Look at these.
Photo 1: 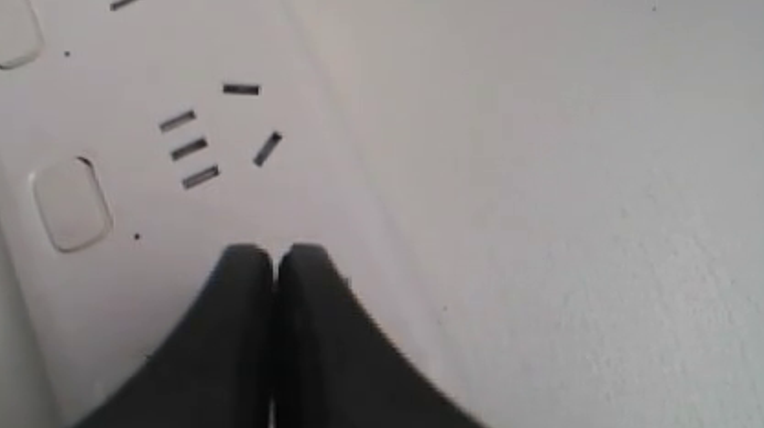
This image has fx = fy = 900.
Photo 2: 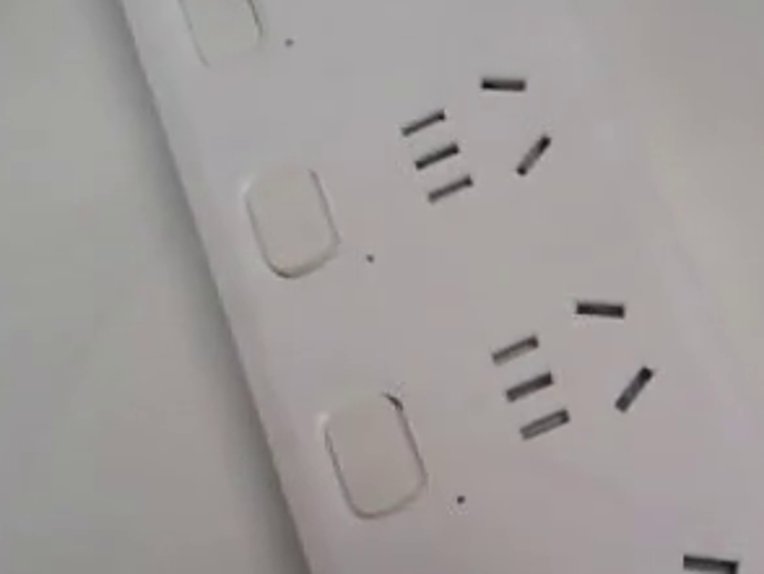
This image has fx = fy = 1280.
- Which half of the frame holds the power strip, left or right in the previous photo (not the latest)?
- left
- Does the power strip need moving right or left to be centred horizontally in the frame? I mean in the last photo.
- left
